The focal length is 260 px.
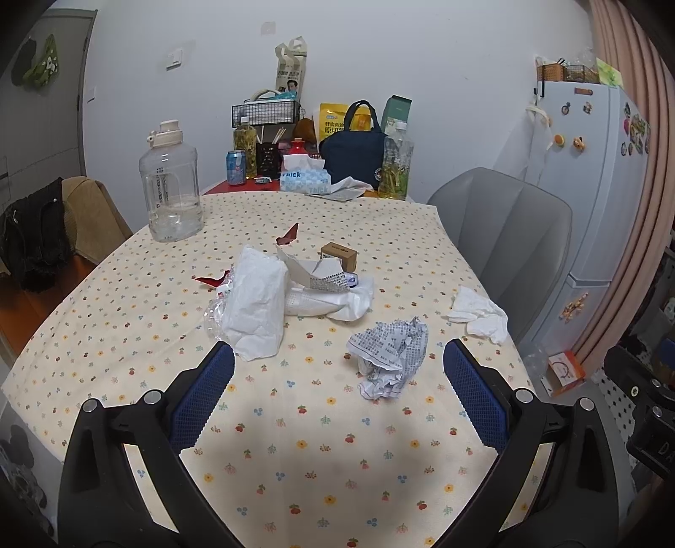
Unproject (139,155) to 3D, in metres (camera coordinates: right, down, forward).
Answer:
(-1.062, -0.612, 0.988)

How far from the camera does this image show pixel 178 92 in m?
0.846

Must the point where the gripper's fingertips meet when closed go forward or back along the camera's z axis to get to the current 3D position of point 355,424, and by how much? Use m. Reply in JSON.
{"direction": "forward", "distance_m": 0.054}

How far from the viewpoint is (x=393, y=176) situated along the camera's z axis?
0.698 metres

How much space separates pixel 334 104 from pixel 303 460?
98.8 cm

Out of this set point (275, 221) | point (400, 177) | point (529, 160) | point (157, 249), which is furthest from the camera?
point (529, 160)

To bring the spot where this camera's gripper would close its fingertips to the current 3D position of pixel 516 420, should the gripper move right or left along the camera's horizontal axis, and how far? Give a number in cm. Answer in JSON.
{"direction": "right", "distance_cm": 5.5}

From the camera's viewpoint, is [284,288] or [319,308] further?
[319,308]

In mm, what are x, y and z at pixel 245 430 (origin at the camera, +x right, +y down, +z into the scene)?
(-73, 127, 168)

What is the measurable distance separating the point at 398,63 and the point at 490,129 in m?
0.525

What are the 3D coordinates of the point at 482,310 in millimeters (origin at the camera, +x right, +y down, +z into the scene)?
(186, 52, 294)

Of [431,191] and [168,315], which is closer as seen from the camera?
[168,315]

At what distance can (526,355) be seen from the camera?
0.856 m

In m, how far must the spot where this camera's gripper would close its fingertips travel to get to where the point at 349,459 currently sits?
0.111

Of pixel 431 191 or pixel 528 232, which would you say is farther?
pixel 431 191

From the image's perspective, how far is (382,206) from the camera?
0.652m

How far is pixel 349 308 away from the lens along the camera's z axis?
26.3 centimetres

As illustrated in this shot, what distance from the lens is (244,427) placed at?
170mm

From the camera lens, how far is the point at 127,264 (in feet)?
1.129

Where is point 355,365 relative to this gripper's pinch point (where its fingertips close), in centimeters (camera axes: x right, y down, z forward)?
(1.7, 5.7, 10.7)

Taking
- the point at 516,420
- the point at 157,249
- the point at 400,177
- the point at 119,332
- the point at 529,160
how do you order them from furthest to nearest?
the point at 529,160 > the point at 400,177 > the point at 157,249 > the point at 119,332 > the point at 516,420

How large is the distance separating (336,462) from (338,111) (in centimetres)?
97.8

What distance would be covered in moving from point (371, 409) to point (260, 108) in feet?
3.357

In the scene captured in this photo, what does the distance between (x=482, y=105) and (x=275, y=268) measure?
4.083ft

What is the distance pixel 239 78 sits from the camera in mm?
844

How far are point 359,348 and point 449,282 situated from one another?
0.235m

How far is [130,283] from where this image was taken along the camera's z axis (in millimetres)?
304
